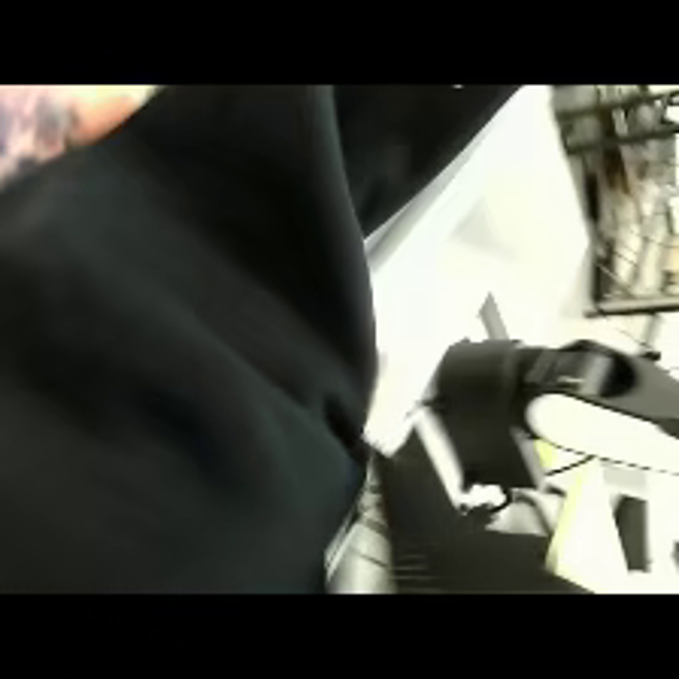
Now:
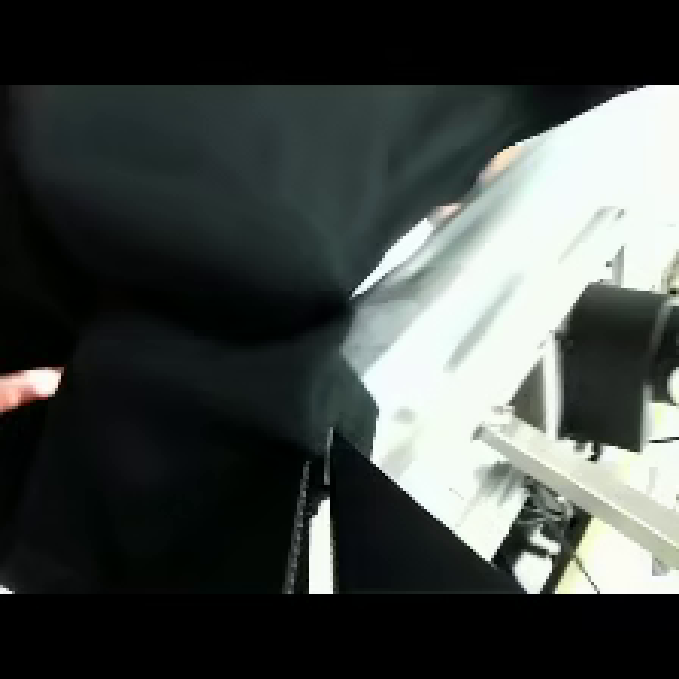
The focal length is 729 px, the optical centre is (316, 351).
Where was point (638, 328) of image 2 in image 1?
[493, 379]
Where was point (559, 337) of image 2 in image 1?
[428, 404]
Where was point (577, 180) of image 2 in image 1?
[416, 256]
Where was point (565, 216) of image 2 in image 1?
[413, 291]
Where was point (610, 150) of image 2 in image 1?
[450, 216]
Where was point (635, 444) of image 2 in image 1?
[530, 482]
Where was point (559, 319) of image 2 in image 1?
[422, 388]
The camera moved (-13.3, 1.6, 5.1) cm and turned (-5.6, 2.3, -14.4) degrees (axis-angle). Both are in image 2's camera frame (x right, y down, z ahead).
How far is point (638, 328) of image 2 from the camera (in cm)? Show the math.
Match in image 1: (493, 379)
Lens distortion: small
Without the rotation = (493, 379) rotated by (5.6, -2.3, 14.4) degrees = (459, 348)
Parallax in x = 459 − 638 = -179 px
Pixels from centre = 459 − 316 = 143 px
Depth = (focal length × move right − pixels from centre × move ahead) ÷ parallax = (729 × (-13.3) − 143 × 5.1) ÷ (-179) = (-9695.7 − 729.3) ÷ (-179) = -10425 ÷ (-179) = 58.2 cm
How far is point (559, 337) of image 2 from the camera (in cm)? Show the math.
Match in image 1: (428, 404)
Lens distortion: small
Without the rotation = (428, 404) rotated by (5.6, -2.3, 14.4) degrees = (390, 356)
Parallax in x = 390 − 559 = -169 px
Pixels from centre = 390 − 316 = 74 px
Depth = (focal length × move right − pixels from centre × move ahead) ÷ parallax = (729 × (-13.3) − 74 × 5.1) ÷ (-169) = (-9695.7 − 377.4) ÷ (-169) = -10073.1 ÷ (-169) = 59.6 cm
